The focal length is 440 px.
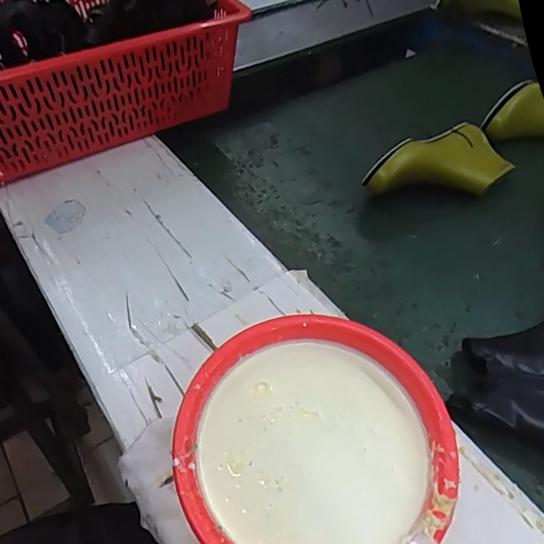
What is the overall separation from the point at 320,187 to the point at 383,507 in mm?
453

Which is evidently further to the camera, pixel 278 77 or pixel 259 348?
pixel 278 77

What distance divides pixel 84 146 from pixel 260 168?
25.3 cm

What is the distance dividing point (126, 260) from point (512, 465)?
1.441 ft

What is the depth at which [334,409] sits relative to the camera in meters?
0.340

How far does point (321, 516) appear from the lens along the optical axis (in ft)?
0.965

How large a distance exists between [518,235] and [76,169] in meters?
0.607

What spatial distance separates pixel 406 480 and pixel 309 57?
0.857m

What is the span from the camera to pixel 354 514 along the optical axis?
0.296 metres

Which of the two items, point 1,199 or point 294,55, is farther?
point 294,55

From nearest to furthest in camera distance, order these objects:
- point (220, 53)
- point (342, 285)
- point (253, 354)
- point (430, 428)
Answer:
point (430, 428)
point (253, 354)
point (342, 285)
point (220, 53)

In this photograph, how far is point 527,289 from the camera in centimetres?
53.6

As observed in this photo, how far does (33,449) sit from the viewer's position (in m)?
1.078

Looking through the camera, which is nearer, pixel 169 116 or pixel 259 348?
pixel 259 348

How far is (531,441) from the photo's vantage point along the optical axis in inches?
16.24

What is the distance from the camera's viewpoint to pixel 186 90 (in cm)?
62.3

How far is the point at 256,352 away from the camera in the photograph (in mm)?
365

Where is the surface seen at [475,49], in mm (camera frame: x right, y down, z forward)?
(444, -486, 962)

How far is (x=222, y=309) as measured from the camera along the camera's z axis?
0.460 m

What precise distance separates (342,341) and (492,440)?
0.610ft

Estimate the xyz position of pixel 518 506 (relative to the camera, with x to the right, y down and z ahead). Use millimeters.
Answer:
(193, 183, 343)

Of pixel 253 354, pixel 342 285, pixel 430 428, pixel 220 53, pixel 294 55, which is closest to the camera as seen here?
pixel 430 428

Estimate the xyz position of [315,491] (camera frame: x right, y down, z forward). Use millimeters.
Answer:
(30, 152, 303)
